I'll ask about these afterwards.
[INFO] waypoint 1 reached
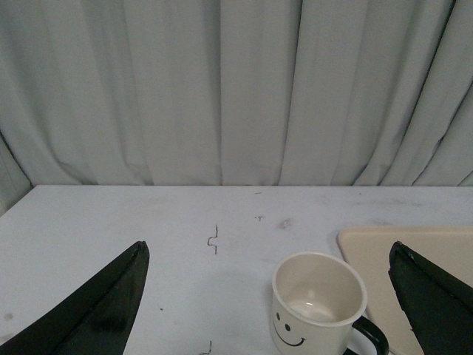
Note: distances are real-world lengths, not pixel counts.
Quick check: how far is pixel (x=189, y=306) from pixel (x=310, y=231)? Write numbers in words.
twenty-four centimetres
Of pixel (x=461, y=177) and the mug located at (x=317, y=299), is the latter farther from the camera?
no
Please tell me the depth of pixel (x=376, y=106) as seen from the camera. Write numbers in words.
fifty-two centimetres
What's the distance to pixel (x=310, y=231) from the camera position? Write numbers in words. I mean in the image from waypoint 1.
fifty-one centimetres
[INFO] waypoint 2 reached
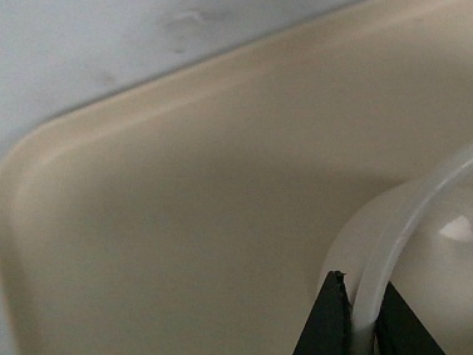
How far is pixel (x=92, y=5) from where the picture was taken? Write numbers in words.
twenty-two centimetres
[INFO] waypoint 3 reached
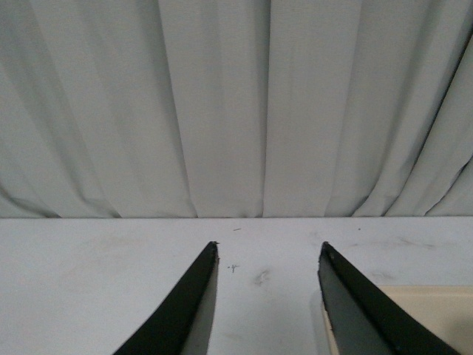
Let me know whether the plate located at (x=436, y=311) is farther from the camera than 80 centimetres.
no
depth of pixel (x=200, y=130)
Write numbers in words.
forty centimetres
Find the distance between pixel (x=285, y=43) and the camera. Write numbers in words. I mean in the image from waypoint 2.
twenty centimetres
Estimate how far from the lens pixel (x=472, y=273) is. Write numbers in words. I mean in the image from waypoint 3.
forty-two centimetres
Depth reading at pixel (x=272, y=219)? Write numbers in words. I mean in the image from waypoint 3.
fifty-four centimetres
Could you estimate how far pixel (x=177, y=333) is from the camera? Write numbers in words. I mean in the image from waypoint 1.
thirty-five centimetres
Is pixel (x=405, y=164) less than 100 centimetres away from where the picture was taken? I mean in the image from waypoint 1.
yes
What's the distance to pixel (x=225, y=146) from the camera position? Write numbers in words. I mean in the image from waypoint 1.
fifty-five centimetres
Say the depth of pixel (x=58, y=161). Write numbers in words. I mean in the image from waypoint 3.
forty-four centimetres
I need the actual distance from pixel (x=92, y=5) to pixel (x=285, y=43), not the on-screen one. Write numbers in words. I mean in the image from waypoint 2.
eight centimetres
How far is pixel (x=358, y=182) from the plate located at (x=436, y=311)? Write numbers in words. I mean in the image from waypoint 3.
twenty centimetres
